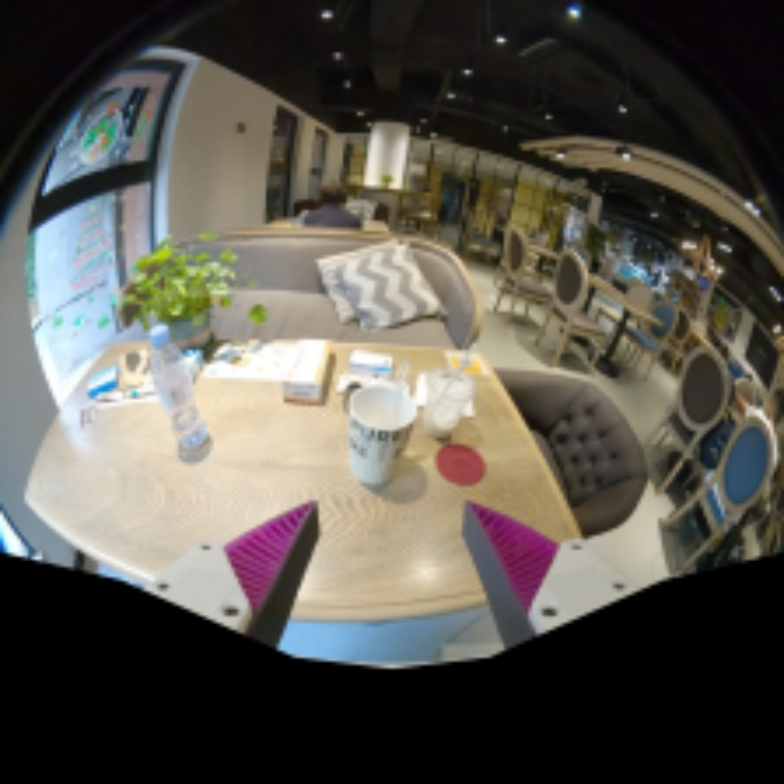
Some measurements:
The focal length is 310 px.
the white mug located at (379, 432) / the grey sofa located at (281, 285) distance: 1.403 metres
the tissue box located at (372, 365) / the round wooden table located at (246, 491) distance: 0.379 metres
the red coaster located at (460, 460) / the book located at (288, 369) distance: 0.361 metres
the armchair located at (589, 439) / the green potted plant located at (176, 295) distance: 1.184 metres
